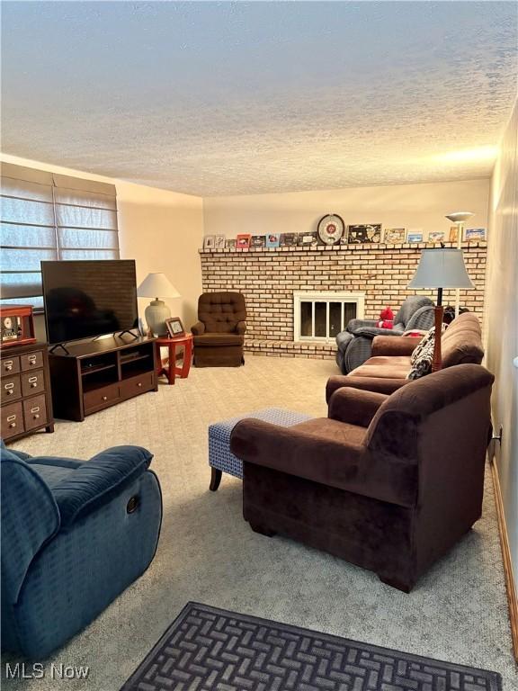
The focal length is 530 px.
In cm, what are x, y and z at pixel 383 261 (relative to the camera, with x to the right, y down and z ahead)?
(158, -107, 680)

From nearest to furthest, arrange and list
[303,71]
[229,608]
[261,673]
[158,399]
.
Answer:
[261,673], [229,608], [303,71], [158,399]

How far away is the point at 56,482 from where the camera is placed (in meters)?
2.11

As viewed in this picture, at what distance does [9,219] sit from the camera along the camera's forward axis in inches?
170

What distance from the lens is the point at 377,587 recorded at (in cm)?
222

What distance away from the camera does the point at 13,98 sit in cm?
287

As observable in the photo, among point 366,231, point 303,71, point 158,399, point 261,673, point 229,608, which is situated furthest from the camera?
point 366,231

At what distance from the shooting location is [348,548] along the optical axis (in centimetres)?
229

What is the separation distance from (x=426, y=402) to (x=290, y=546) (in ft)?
3.36

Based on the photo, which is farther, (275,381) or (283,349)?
(283,349)

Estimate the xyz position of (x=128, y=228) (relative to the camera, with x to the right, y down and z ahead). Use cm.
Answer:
(-144, -128, 590)

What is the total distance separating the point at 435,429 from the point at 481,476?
676 millimetres

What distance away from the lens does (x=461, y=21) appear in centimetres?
200

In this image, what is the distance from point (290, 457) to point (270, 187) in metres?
4.93

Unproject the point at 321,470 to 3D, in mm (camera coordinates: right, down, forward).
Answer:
(264, 527, 2262)

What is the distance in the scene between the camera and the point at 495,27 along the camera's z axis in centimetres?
207

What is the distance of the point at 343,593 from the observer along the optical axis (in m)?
2.19

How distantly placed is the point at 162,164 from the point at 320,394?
2629mm

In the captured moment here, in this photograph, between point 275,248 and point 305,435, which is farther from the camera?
point 275,248

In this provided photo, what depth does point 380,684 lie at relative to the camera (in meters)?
1.71

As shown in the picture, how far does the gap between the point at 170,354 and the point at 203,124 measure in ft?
9.23

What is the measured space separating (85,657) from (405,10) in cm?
254

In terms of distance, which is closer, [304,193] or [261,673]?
[261,673]
